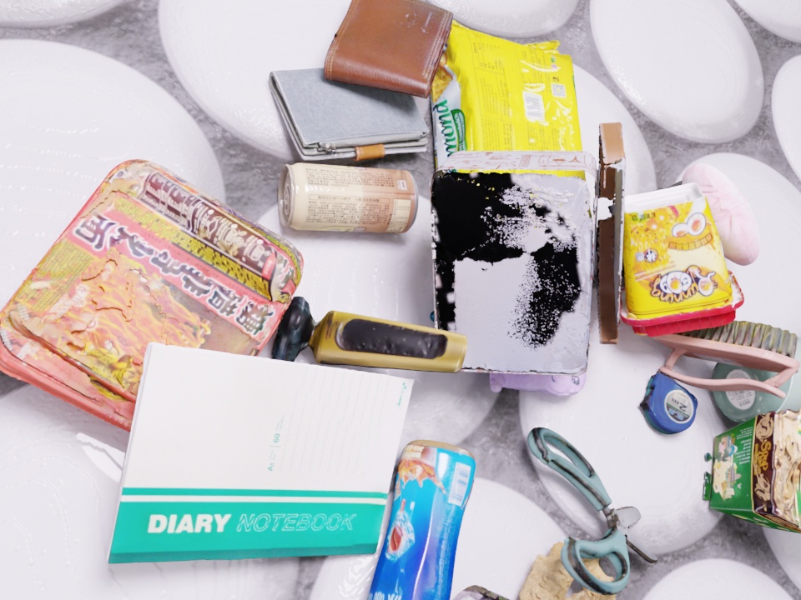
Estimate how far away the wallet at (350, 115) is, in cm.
72.7
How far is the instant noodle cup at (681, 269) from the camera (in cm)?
75.2
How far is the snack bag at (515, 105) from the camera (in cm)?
78.2
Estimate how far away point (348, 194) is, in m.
0.656
